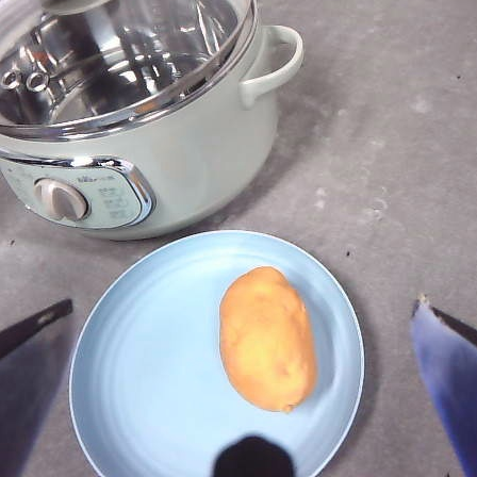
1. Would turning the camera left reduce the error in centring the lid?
yes
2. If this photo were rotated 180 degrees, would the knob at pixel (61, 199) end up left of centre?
no
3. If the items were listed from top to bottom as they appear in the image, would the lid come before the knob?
yes
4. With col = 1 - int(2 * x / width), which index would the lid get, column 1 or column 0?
column 1
